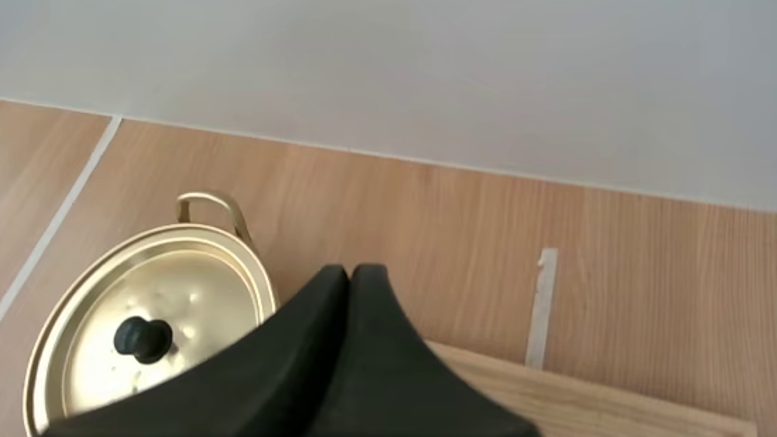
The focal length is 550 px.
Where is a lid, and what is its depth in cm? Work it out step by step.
Pixel: (150, 306)
Endpoints: (24, 384), (250, 242)
Apparent size = √((250 - 24)² + (384 - 242)²) = 267 px
Actual size ≈ 17.0 cm
Depth = focal length × actual size / apparent size = 550 × 17.0 / 267 = 35.0 cm
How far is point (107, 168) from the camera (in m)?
0.536
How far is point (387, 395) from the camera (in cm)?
6.2
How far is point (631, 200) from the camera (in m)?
0.424
